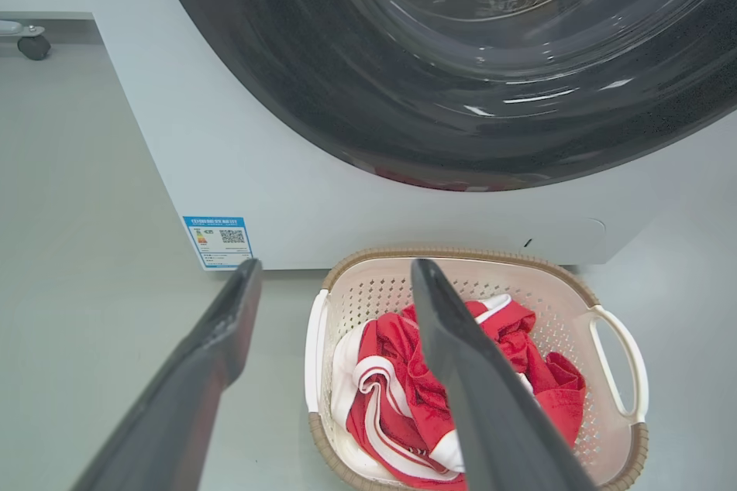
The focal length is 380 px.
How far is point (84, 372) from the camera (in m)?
0.472
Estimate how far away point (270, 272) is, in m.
0.582
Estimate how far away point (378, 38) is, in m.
0.283
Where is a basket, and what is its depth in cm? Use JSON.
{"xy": [366, 290], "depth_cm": 45.5}
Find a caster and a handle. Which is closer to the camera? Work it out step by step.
Caster: at (32, 45), depth ≈ 90.7 cm
Handle: at (318, 316), depth ≈ 36.7 cm
Depths: 36.7 < 90.7
Closer to the camera: handle
